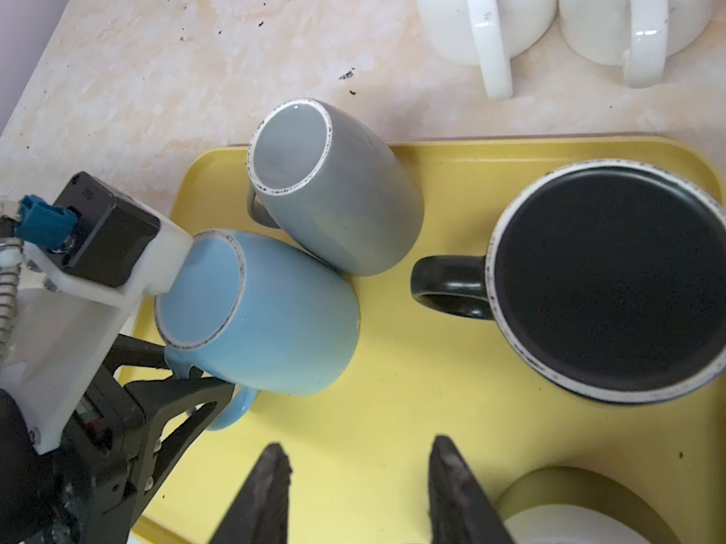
End to end, the grey mug @ (342, 193) spans about 12 cm.
Seen from the camera, of the blue mug @ (269, 314) and the yellow tray the further one is the yellow tray.
The grey mug @ (342, 193) has a width of 7 cm.
The grey mug @ (342, 193) is at a depth of 23 cm.
